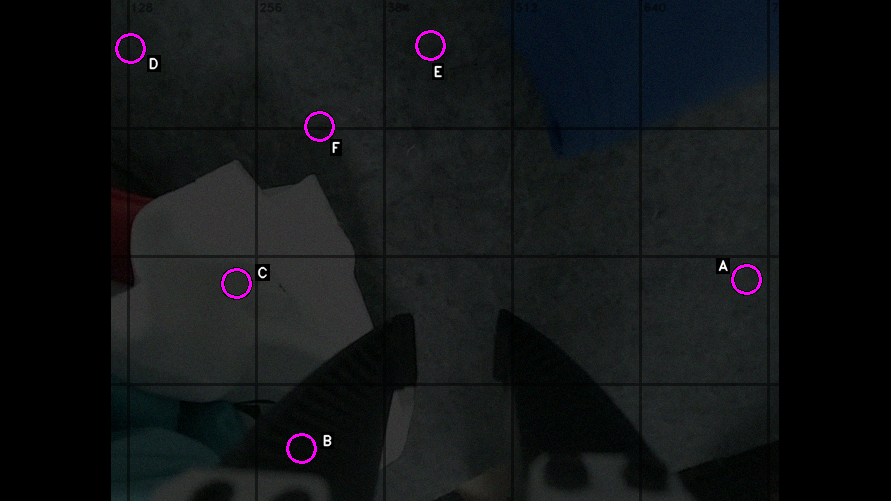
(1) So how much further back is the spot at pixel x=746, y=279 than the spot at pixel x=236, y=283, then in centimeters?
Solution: 4 cm.
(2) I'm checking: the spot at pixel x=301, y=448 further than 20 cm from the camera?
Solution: No.
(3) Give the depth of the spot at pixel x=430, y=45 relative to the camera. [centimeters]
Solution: 16 cm.
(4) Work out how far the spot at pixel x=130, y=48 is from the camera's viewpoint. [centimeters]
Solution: 16 cm.
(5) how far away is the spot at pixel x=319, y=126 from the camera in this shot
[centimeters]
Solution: 17 cm.
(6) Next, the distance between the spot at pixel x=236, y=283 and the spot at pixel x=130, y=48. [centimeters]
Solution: 9 cm.
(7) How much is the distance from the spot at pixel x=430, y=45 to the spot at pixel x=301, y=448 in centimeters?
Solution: 13 cm.
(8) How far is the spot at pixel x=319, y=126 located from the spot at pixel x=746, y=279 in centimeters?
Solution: 19 cm.
